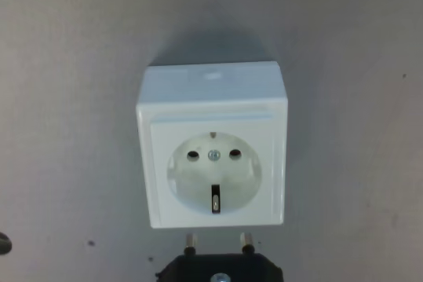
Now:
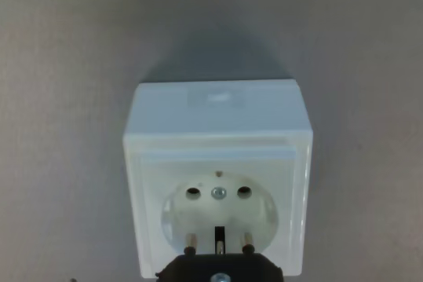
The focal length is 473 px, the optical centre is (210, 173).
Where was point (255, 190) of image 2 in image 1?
[244, 152]
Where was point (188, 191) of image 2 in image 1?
[189, 154]
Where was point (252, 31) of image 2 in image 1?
[240, 21]
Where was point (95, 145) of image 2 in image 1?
[110, 121]
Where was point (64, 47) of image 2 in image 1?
[85, 37]
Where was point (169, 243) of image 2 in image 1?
[174, 195]
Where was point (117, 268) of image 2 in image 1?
[128, 231]
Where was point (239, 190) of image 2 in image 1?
[231, 153]
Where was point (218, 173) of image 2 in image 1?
[212, 134]
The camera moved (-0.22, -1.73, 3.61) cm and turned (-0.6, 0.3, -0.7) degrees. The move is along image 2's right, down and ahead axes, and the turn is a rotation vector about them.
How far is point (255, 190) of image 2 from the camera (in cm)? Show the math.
Same point in image 1: (244, 152)
Lens distortion: small
With the camera's turn undone = (244, 152) rotated by (0.6, -0.3, 0.7) degrees = (242, 147)
Shift in y = 147 - 190 = -43 px
Pixels from centre = 147 - 173 = -26 px
Depth = (focal length * move down - pixels from centre * move ahead) / shift = (473 * (-1.73) - (-26) * 3.61) / (-43) = (-818.29 - (-93.86)) / (-43) = -724.43 / (-43) = 16.8 cm
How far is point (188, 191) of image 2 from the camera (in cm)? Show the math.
Same point in image 1: (189, 154)
Lens distortion: small
With the camera's turn undone = (189, 154) rotated by (0.6, -0.3, 0.7) degrees = (187, 149)
Shift in y = 149 - 191 = -42 px
Pixels from centre = 149 - 173 = -24 px
Depth = (focal length * move down - pixels from centre * move ahead) / shift = (473 * (-1.73) - (-24) * 3.61) / (-42) = (-818.29 - (-86.64)) / (-42) = -731.65 / (-42) = 17.4 cm
